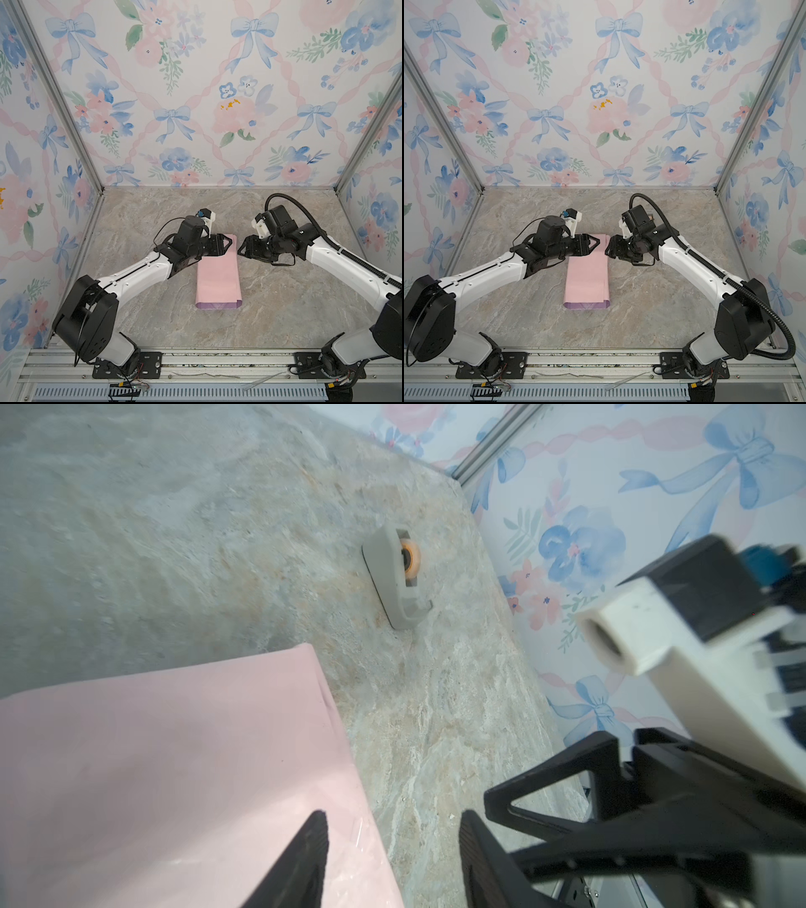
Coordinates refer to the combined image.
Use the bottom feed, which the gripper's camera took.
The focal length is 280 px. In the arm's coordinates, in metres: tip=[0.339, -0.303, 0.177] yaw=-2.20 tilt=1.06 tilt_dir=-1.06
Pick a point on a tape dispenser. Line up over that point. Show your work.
Tape dispenser: pixel (395, 583)
Going straight down, the gripper lands at: (298, 819)
Offset right in the picture ≈ 0.101 m
Offset up in the picture ≈ 0.237 m
Picture right, in the arm's axes = (cos(yaw), sin(yaw)) = (cos(-2.20), sin(-2.20)) = (-0.589, -0.808)
Picture up, in the arm's axes = (-sin(yaw), cos(yaw)) = (0.808, -0.589)
Move = offset right * picture right + offset up * picture up = 0.101 * (-0.589, -0.808) + 0.237 * (0.808, -0.589) = (0.132, -0.221) m
Target = tip + move = (0.339, -0.303) + (0.132, -0.221) = (0.471, -0.524) m
Distance to move = sqrt(0.132^2 + (-0.221)^2) = 0.257 m
Lined up before moving (within 0.02 m)? 0.257 >= 0.02, so no
